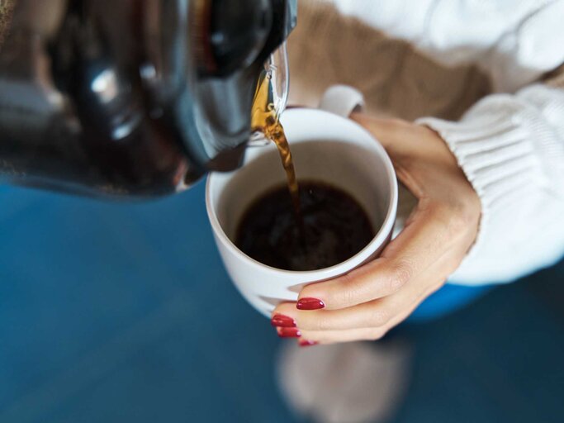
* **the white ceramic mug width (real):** 7.9cm
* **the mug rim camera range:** 35.4cm
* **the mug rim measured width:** 7.7cm
